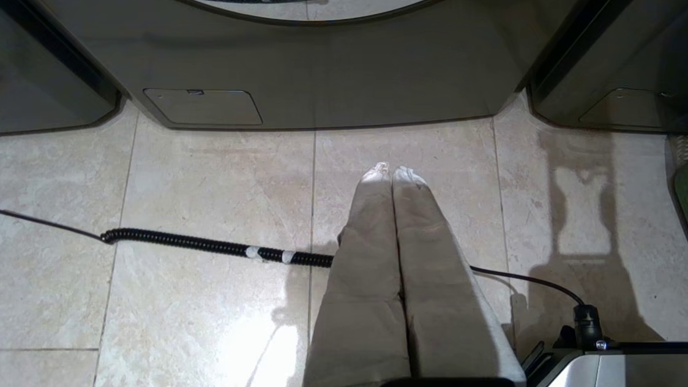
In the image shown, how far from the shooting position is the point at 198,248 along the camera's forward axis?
0.669m

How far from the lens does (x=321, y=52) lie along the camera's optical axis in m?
0.514

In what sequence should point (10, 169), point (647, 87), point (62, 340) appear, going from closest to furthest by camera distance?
point (647, 87) → point (62, 340) → point (10, 169)

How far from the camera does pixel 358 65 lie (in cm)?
54.3

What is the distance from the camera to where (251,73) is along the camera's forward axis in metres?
0.555

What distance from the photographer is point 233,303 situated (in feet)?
2.131

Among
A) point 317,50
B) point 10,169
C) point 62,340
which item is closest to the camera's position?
point 317,50

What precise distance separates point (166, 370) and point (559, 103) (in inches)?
30.42

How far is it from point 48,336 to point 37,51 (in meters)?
0.436

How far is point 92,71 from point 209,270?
374 millimetres

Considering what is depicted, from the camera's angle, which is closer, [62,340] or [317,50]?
[317,50]

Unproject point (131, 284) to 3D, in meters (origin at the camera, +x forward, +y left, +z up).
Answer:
(0.662, 0.350, -0.150)

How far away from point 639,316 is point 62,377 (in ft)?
3.047

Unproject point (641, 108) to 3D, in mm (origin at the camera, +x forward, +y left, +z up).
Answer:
(635, -484, 138)

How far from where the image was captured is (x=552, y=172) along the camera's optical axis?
27.75 inches

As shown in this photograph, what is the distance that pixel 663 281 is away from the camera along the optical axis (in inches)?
25.31

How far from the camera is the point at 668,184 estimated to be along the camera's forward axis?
69.2cm

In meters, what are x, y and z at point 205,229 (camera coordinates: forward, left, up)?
(0.685, 0.236, -0.061)

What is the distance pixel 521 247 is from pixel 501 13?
0.381 m

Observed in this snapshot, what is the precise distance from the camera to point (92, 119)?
28.04 inches

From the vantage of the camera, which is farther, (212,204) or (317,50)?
(212,204)

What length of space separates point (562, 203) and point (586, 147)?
122mm

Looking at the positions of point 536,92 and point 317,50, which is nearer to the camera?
point 317,50
